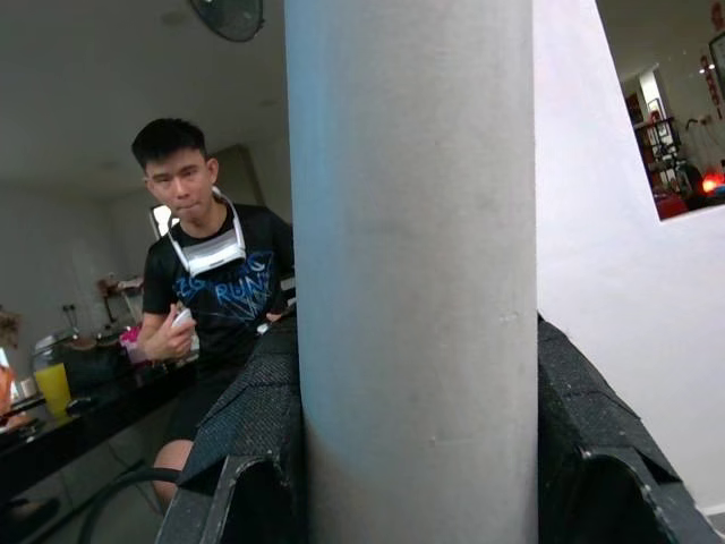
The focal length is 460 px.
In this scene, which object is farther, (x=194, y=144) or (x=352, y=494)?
(x=194, y=144)

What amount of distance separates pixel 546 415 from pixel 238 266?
45.88 inches

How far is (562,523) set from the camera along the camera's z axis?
0.063 meters

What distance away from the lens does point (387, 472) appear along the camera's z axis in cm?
6.0

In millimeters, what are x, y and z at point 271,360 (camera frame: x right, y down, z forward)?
(-15, 16, 74)

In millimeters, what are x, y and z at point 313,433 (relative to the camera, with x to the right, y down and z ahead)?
(-7, 24, 65)

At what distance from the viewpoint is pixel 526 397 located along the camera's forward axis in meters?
0.064

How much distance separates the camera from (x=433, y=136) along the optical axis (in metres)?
0.056

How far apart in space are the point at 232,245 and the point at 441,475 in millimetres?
1147

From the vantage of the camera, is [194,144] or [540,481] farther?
[194,144]

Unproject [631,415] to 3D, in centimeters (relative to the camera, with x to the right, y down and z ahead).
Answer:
(3.7, 2.1, 6.3)

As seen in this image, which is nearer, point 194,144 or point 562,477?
point 562,477

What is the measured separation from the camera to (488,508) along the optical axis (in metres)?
0.061

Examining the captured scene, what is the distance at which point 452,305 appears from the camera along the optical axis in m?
0.058

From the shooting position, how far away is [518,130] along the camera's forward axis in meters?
0.061

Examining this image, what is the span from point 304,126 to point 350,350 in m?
0.031

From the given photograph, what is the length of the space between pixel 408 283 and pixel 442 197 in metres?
0.011

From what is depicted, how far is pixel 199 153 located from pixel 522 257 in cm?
108.6

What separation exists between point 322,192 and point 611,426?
50 millimetres

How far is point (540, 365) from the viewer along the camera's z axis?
71mm

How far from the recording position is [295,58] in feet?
0.211
